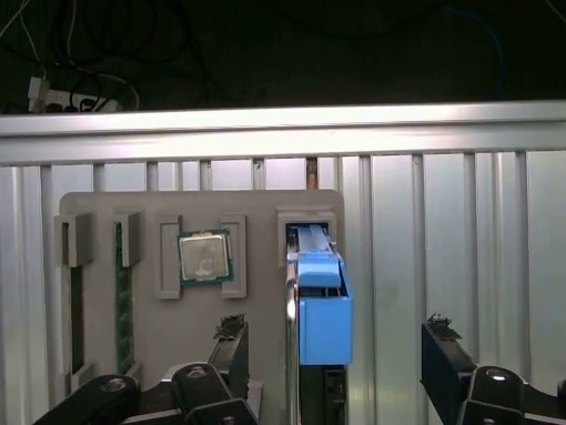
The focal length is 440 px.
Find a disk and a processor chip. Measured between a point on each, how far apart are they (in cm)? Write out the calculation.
Disk: pixel (322, 322), depth ≈ 17.1 cm
Processor chip: pixel (204, 255), depth ≈ 30.8 cm
Gap across the image ≈ 7.6 cm
Depth gap = 30.8 - 17.1 = 13.7 cm
Straight-line distance = √(gap across the image² + depth gap²) = √(7.6² + 13.7²) = 15.7 cm
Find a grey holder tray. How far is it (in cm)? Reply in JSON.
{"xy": [170, 218], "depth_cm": 31.0}
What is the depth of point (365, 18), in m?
1.144
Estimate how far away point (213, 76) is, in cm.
114.1
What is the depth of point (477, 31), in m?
1.155
